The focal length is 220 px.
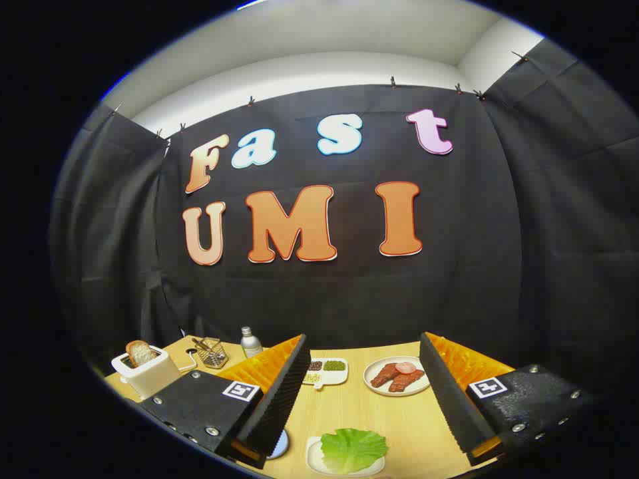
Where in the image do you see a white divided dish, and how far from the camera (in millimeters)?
[327, 375], 520 millimeters

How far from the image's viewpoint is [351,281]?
0.787m

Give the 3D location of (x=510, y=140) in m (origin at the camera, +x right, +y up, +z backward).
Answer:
(0.836, 0.564, -0.610)

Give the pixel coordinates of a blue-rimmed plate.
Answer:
(280, 445)

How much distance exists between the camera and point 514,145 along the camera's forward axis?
0.600m

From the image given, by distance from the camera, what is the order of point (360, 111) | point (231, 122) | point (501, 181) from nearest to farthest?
point (501, 181), point (360, 111), point (231, 122)

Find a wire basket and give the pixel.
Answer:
(212, 352)

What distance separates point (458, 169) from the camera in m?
0.720

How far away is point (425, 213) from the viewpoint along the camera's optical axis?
2.427 feet

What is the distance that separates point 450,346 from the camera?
9.9 cm

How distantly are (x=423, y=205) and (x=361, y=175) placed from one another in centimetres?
27.0

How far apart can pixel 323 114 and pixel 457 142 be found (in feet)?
2.035

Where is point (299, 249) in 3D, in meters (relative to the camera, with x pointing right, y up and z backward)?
(-0.078, -0.044, -0.828)

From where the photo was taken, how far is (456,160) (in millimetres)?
723

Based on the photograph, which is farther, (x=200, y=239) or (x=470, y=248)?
(x=200, y=239)

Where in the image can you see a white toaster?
(148,373)

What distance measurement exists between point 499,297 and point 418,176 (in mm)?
673

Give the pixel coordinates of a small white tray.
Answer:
(315, 457)

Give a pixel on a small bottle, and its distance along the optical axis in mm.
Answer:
[250, 341], 547 mm

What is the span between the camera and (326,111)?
0.849 metres

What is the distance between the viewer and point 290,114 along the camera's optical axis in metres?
0.885

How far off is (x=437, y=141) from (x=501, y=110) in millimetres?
507

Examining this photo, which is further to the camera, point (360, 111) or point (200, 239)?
point (200, 239)
